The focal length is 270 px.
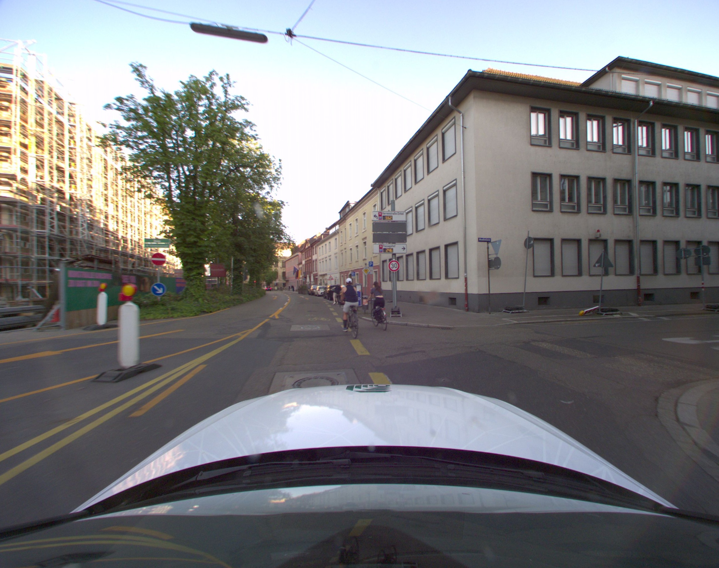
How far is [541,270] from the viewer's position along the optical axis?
14375mm

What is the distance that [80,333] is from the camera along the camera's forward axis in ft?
26.8

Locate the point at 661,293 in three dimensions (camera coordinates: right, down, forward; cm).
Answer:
(1751, 67, 1589)

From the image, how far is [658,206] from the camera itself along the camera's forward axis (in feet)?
52.2

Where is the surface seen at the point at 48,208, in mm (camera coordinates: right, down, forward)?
(-25603, -5957, 21829)

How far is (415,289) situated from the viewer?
19952 mm

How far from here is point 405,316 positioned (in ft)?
42.7

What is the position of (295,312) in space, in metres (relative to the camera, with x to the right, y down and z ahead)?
(-3.94, 1.67, 15.29)

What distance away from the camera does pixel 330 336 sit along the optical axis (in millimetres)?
7913

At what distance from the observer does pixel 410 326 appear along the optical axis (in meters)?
10.3

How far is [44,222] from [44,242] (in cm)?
190

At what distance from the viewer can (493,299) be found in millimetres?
13625

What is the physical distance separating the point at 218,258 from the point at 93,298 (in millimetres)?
5937

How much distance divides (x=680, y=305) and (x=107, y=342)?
2595cm

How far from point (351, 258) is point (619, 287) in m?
28.0

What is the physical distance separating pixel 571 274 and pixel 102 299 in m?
20.9

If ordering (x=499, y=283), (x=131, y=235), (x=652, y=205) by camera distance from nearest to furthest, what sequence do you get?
(x=499, y=283) < (x=652, y=205) < (x=131, y=235)

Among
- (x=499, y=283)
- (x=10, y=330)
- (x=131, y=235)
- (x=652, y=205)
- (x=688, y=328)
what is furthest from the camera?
(x=131, y=235)

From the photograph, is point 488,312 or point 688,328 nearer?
point 688,328

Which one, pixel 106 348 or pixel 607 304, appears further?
pixel 607 304

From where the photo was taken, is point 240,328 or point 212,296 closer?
point 240,328

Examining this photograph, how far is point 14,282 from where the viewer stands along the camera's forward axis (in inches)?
815

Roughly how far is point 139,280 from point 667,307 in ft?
92.7
